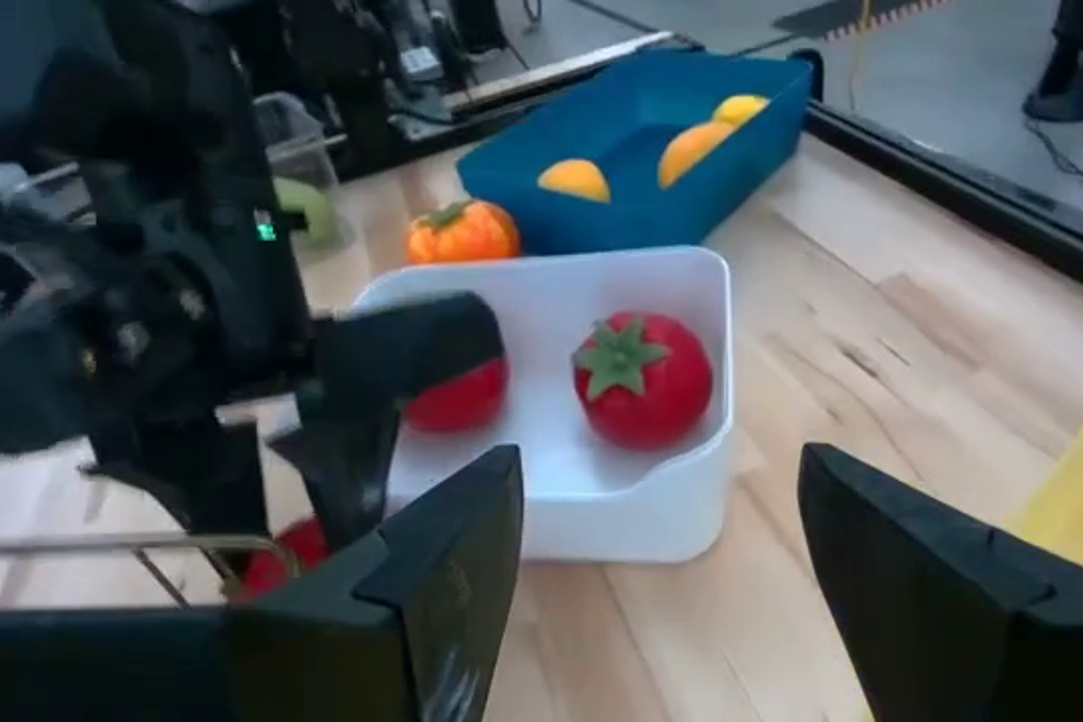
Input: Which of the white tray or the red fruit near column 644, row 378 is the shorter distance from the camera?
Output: the white tray
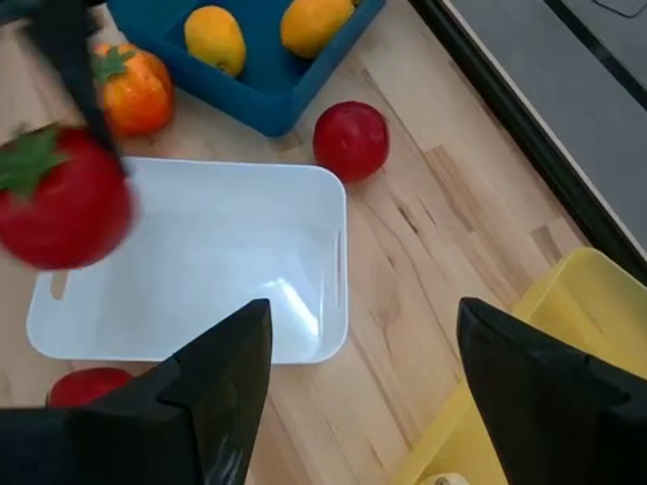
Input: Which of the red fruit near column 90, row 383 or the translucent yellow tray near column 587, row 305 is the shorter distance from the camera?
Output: the red fruit
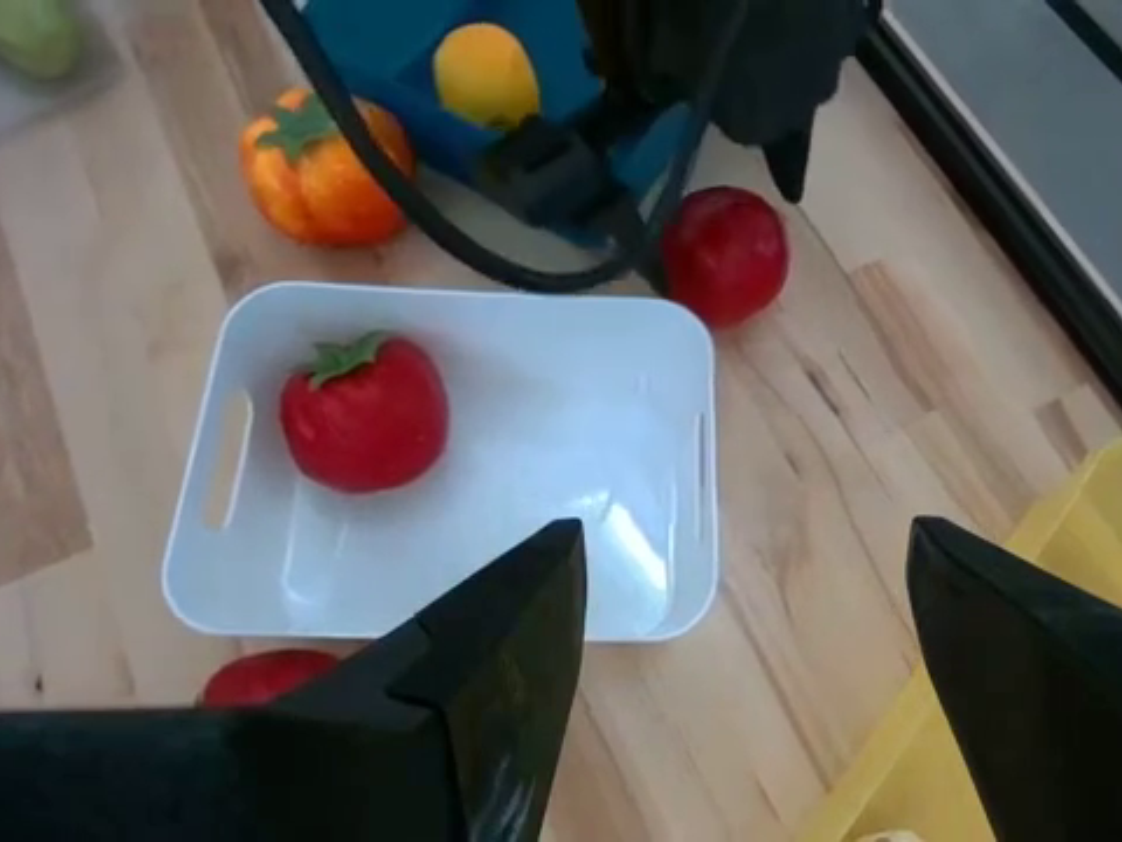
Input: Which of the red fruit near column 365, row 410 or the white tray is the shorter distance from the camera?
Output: the red fruit
